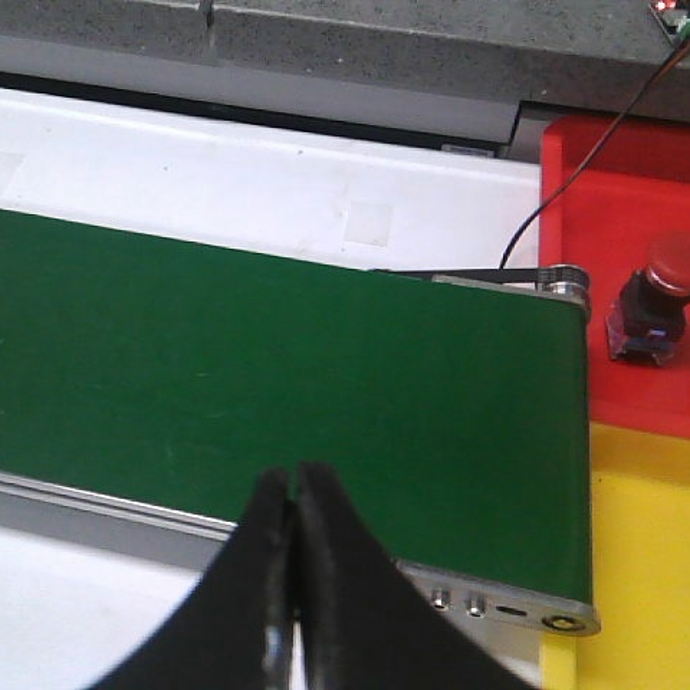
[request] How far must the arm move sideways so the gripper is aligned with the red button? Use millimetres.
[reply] Right: 198 mm.
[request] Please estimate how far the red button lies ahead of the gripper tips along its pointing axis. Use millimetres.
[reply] 258 mm.
